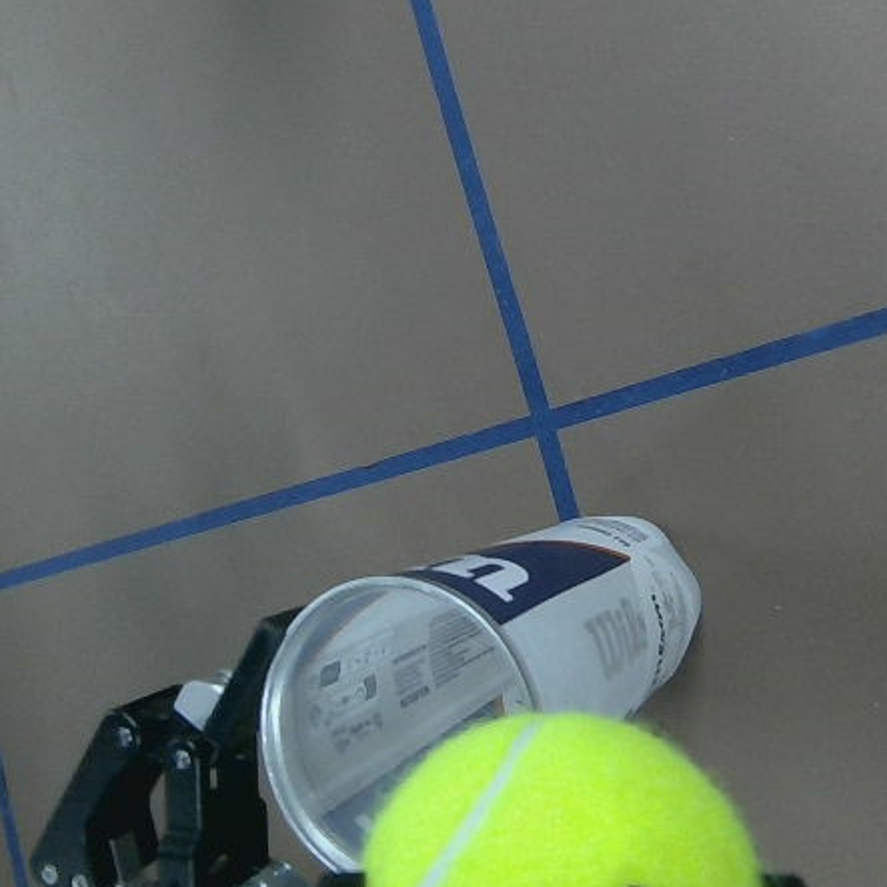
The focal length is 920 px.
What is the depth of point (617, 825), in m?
0.15
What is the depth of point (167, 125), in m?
0.51
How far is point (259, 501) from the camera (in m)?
0.49
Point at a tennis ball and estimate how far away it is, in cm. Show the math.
Position in the image: (535, 801)
Endpoints: (387, 802), (729, 802)
Size in pixels = 729 − 387 = 342 px
True size ≈ 6.2 cm
Depth = focal length × true size / size in pixels = 920 × 6.2 / 342 = 16.7 cm
